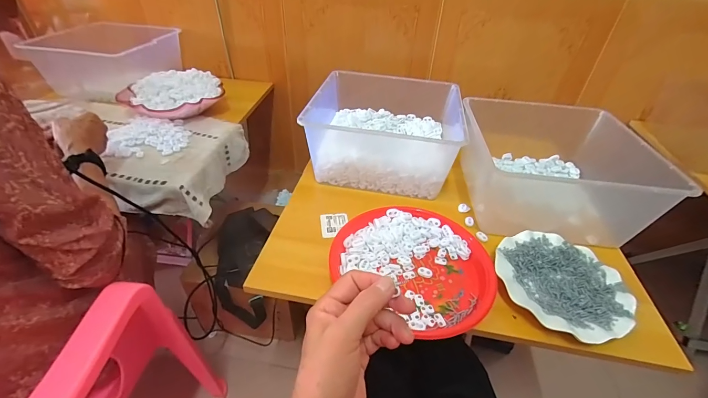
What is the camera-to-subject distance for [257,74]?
101.8cm

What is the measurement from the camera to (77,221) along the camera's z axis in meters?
0.407

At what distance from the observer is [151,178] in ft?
2.105

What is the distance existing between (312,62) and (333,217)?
25.36 inches

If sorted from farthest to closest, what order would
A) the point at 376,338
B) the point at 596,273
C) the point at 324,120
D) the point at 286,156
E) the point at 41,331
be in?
the point at 286,156, the point at 324,120, the point at 596,273, the point at 41,331, the point at 376,338

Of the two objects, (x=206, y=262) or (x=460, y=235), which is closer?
(x=460, y=235)

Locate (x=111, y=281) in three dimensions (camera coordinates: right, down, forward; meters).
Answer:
(-0.346, 0.117, 0.465)

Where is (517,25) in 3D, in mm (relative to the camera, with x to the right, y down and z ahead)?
(446, -473, 892)

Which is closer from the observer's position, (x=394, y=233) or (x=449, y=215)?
(x=394, y=233)

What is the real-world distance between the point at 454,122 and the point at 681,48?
2.323 feet

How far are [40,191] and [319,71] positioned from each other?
2.721 ft

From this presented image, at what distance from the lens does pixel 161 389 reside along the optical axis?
812mm

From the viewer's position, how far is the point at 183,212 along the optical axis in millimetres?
674

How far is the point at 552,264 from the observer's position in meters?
0.511

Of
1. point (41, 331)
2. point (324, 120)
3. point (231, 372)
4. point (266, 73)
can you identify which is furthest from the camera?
point (266, 73)

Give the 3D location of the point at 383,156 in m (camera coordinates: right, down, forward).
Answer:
(0.054, -0.079, 0.606)

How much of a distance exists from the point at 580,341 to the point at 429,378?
0.193 metres

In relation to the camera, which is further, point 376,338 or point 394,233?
point 394,233

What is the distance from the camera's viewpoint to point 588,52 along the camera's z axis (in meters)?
0.817

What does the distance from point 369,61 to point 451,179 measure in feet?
1.652

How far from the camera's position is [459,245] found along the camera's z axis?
0.533 meters

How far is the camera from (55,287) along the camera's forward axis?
424mm

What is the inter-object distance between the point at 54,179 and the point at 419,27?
84.7 centimetres
